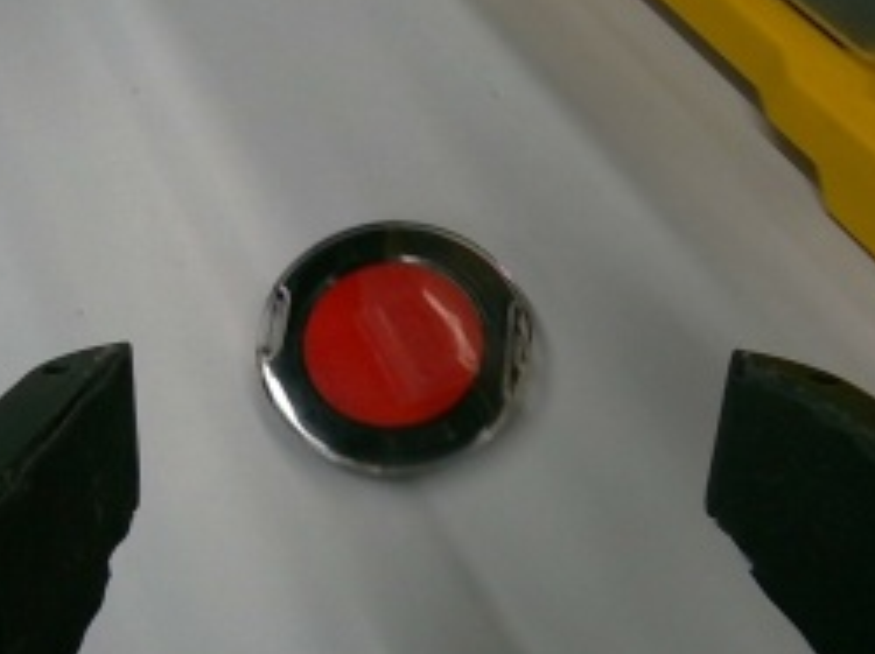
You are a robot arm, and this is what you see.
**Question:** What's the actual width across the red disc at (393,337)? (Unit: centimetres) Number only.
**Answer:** 4.0

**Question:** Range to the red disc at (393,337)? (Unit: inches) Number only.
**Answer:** 6.8

